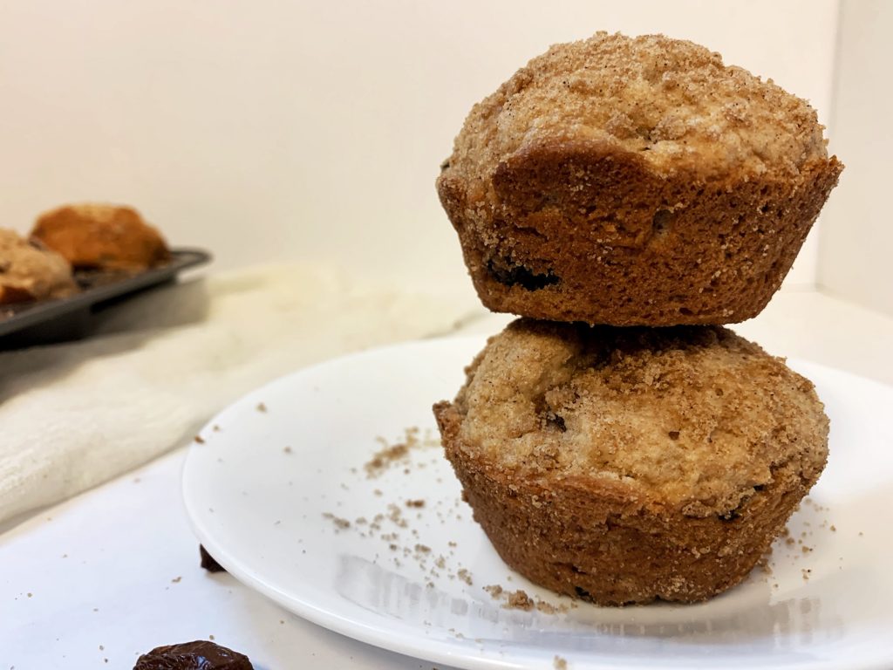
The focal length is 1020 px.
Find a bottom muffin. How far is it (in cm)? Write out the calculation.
Location: (632, 455)
Opposite edges: (445, 445), (822, 467)
Size in pixels = √((822 - 445)² + (467 - 445)²) = 378 px
Real size ≈ 8.1 cm
Distance = focal length × real size / size in pixels = 1020 × 8.1 / 378 = 21.9 cm
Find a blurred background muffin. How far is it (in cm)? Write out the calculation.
Location: (101, 237)
Opposite edges: (35, 225), (169, 252)
Size in pixels = √((169 - 35)² + (252 - 225)²) = 137 px
Real size ≈ 6.1 cm
Distance = focal length × real size / size in pixels = 1020 × 6.1 / 137 = 45.4 cm
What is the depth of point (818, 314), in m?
0.36
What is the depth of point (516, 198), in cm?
21.0
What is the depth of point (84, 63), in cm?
52.8
